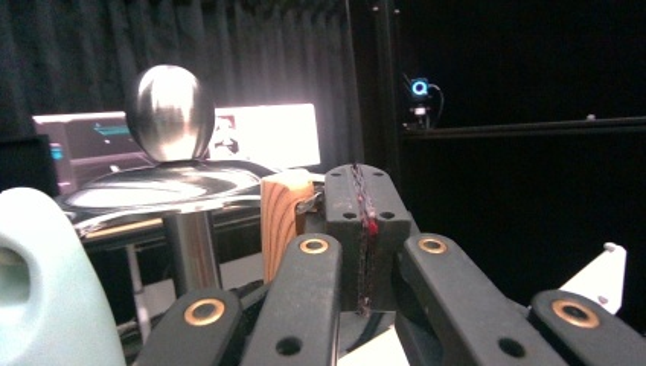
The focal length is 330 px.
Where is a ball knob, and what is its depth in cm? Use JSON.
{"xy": [169, 107], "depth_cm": 11.4}
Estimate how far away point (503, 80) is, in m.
1.156
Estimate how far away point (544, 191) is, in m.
1.092
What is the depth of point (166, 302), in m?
1.544
